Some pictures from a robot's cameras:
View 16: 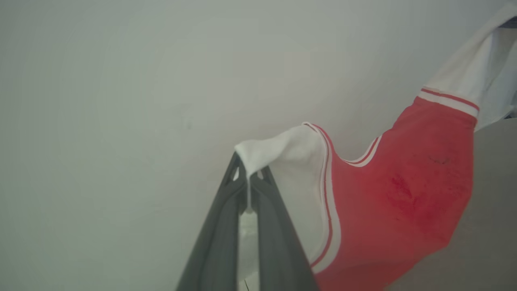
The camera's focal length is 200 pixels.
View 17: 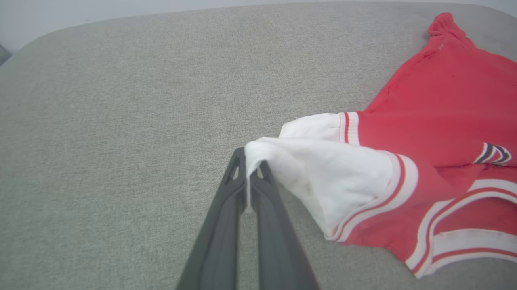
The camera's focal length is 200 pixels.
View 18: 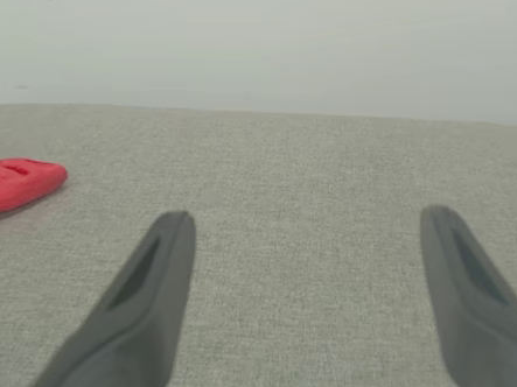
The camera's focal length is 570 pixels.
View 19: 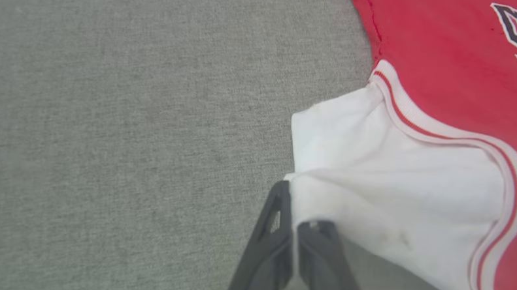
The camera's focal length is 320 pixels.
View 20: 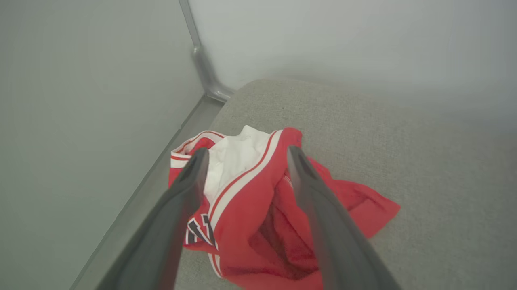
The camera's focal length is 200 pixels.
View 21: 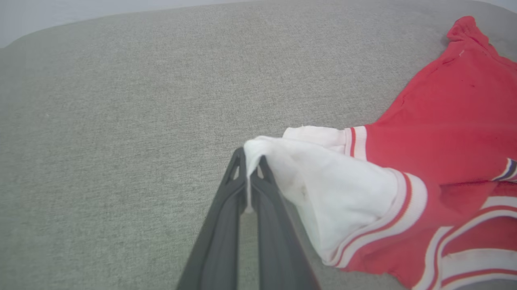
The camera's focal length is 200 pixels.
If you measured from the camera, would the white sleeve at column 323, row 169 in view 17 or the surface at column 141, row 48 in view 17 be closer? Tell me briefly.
It looks like the white sleeve at column 323, row 169 in view 17 is nearer.
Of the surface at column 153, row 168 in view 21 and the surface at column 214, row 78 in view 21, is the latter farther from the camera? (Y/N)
Y.
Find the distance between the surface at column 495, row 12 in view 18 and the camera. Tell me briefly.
It's roughly 58.8 cm from the lens.
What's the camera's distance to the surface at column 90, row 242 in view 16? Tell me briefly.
Looks like 32.7 cm.
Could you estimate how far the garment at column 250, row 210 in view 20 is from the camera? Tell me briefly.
Looks like 16.8 cm.
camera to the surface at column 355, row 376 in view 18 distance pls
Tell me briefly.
Estimated at 24.1 cm.
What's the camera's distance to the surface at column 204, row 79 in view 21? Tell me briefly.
About 21.6 cm.
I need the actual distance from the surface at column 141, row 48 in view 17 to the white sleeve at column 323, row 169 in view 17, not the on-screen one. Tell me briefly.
~29.7 cm
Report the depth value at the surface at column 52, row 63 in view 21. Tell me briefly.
It's 24.2 cm away.
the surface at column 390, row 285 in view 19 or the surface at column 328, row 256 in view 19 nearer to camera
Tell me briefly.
The surface at column 328, row 256 in view 19 is closest.
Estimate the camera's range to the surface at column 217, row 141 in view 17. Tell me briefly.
About 18.5 cm.
